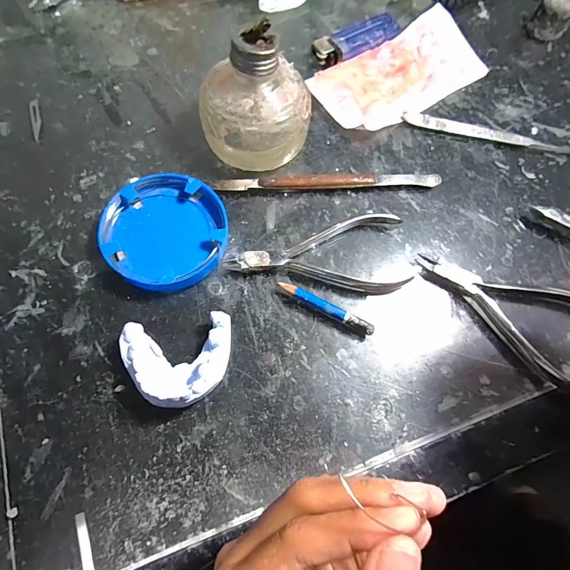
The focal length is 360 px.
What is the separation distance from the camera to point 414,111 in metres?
0.284

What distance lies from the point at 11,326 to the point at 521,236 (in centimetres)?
34.2

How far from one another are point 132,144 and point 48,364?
164mm

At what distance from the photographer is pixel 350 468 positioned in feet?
0.657

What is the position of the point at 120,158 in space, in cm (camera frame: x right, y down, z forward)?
(-12.2, -9.4, 26.3)

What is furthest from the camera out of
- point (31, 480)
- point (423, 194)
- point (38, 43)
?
point (38, 43)

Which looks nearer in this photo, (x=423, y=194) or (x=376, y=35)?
(x=423, y=194)

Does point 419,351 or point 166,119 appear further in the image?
point 166,119

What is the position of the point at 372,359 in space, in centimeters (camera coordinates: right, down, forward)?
(5.5, 4.6, 22.1)

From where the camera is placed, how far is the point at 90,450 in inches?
7.71

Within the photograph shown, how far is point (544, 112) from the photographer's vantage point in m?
0.293

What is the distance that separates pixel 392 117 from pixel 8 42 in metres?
0.321

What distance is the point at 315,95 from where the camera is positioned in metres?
0.285

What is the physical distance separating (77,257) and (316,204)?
0.165 metres

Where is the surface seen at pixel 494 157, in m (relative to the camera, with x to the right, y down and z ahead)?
(0.163, -0.099, 0.277)

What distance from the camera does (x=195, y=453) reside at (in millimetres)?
199

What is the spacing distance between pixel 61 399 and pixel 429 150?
303mm

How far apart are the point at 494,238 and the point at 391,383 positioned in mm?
130

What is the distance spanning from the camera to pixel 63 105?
27.4 centimetres

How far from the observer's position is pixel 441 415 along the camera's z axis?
0.690 feet

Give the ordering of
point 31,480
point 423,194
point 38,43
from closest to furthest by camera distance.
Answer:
point 31,480, point 423,194, point 38,43

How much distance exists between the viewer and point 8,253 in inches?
9.09

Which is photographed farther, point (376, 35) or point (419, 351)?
point (376, 35)
